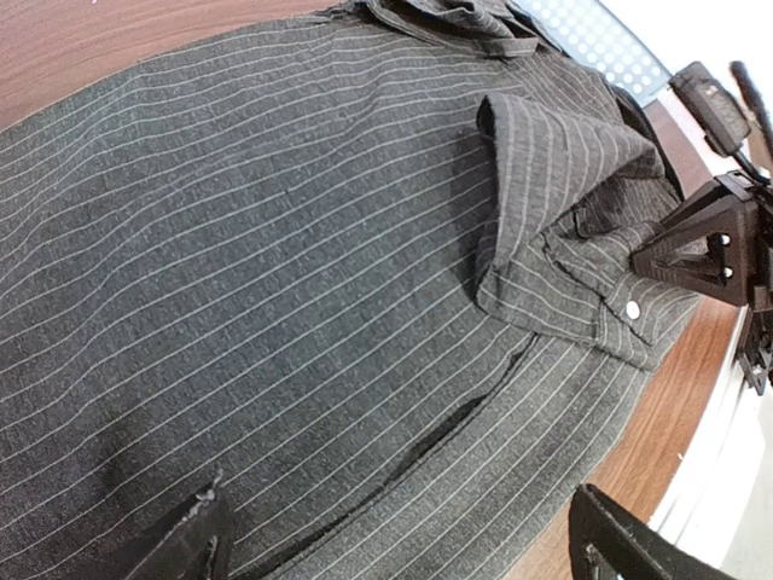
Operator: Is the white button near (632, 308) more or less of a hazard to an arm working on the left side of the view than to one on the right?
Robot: Less.
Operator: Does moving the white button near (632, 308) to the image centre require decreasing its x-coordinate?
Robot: Yes.
